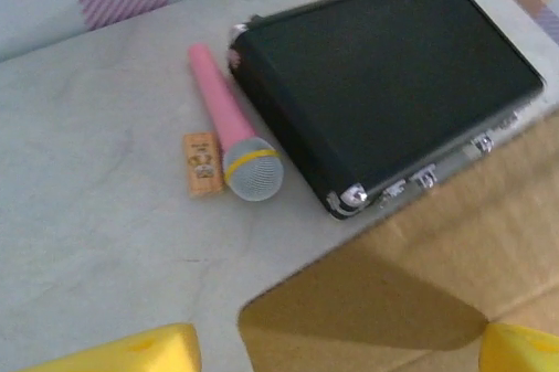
Q: In normalised coordinates running from -1 at the right edge to +1 at the left edge, is the case near (x=373, y=81)'s horizontal coordinate negative or positive?
A: negative
Q: Would the case near (x=373, y=81) have to move leftward in the picture to reach its centre?
A: yes
